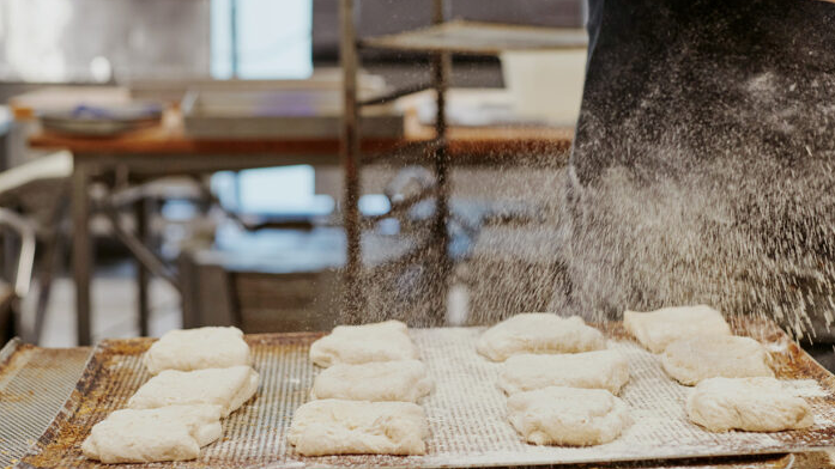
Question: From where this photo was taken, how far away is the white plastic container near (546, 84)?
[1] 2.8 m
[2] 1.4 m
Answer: 1

